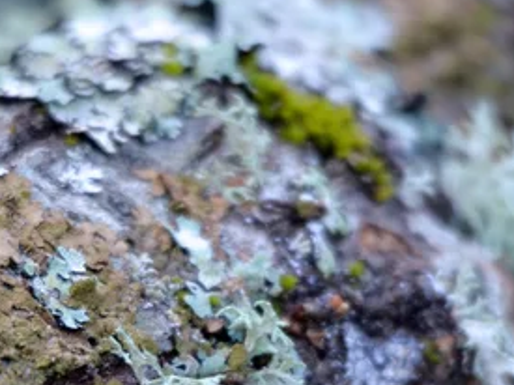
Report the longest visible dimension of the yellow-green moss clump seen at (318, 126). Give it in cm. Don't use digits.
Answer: three centimetres
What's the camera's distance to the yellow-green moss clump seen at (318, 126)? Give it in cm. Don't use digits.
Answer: twenty-seven centimetres
